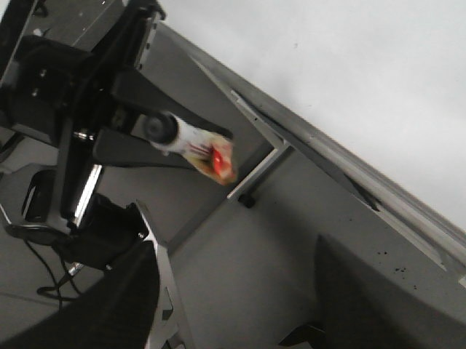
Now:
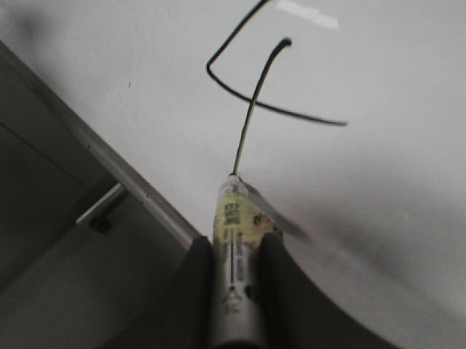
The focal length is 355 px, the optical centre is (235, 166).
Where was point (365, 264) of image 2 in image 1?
out of view
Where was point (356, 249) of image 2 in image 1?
out of view
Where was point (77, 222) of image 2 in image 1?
[228, 197]
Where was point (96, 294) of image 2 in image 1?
[246, 260]
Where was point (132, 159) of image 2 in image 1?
[298, 108]
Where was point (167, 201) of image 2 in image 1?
[329, 138]
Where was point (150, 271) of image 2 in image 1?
[293, 243]
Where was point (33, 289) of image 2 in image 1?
[196, 253]
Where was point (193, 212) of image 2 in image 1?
[354, 143]
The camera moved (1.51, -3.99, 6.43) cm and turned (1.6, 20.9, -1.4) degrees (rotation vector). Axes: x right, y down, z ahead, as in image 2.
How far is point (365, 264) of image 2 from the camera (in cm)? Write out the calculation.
In image 1: out of view, so can't triangulate
Estimated depth ≈ 15.5 cm
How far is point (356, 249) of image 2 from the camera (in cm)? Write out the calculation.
In image 1: out of view, so can't triangulate
Estimated depth ≈ 15.6 cm
